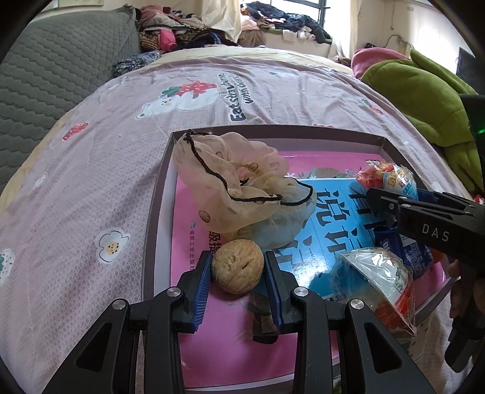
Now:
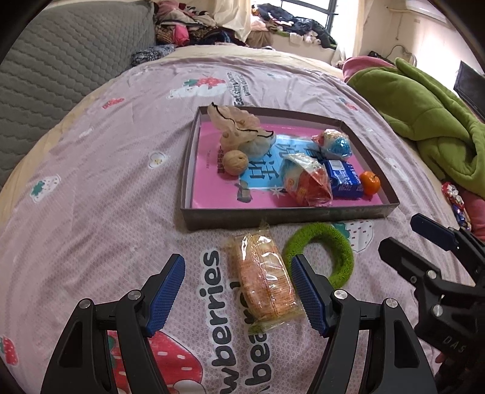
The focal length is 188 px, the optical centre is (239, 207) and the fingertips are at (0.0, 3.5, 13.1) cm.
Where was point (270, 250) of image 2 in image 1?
out of view
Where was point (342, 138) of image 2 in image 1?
[410, 184]
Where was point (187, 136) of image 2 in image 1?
[152, 194]
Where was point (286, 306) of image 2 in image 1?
out of view
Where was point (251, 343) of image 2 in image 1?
out of view
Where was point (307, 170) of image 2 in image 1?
[391, 300]
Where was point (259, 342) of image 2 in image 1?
out of view
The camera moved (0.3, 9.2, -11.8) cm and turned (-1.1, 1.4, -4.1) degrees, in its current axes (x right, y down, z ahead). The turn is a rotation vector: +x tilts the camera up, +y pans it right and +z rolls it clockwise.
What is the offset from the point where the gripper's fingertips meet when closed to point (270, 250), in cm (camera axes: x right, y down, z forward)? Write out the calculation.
In image 1: out of view, so can't triangulate
Depth by eye ~ 16.0 cm
Right of the camera = (x - centre x) * depth / focal length = (270 - 239) * 16.0 / 188 = 2.6 cm
Down from the camera = (y - centre y) * depth / focal length = (250 - 207) * 16.0 / 188 = 3.7 cm
Offset = (right, down, depth) - fingertips = (2.6, 3.7, 16.0) - (0.0, 3.5, 13.1) = (2.6, 0.2, 2.9) cm
Would closing now pinch that exact spot? no
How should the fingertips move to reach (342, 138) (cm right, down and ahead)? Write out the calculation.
In image 1: (410, 184)
Lens distortion: too large to triangulate
Depth by eye ~ 24.1 cm
Right of the camera ~ 15.8 cm
Down from the camera ~ -10.5 cm
Offset = (right, down, depth) - fingertips = (15.8, -10.5, 24.1) - (0.0, 3.5, 13.1) = (15.8, -14.0, 11.0) cm
Would closing now pinch that exact spot? no
